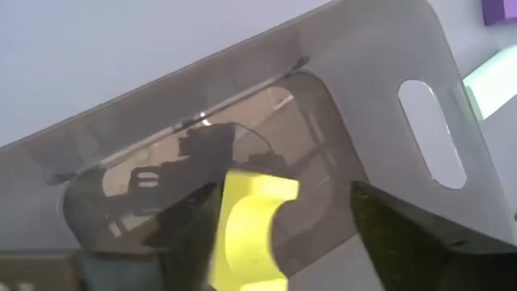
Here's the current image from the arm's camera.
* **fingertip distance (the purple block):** 22.6 centimeters
